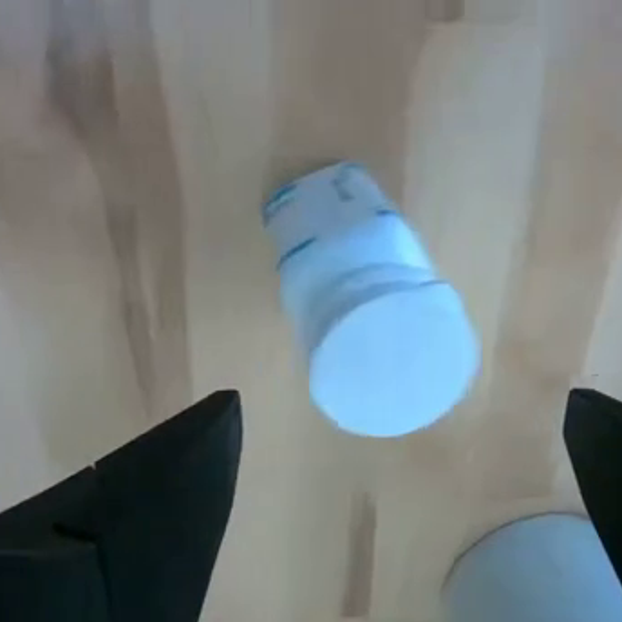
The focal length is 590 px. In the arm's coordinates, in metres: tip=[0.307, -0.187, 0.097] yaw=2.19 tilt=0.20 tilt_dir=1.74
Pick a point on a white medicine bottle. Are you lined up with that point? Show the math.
White medicine bottle: pixel (366, 302)
Where the gripper would land: (395, 369)
Error right in the image ~ -0.006 m
Error up in the image ~ 0.015 m
Image right, in the arm's axes = (cos(yaw), sin(yaw)) = (cos(2.19), sin(2.19)) = (-0.580, 0.814)
Image up, in the arm's axes = (-sin(yaw), cos(yaw)) = (-0.814, -0.580)
Move = error right * image right + error up * image up = -0.006 * (-0.580, 0.814) + 0.015 * (-0.814, -0.580) = (-0.009, -0.014) m
Target = tip + move = (0.307, -0.187) + (-0.009, -0.014) = (0.298, -0.201) m
Length of the move = sqrt((-0.009)**2 + (-0.014)**2) = 0.017 m
Lined up (within 0.02 m)? 0.017 < 0.02, so yes
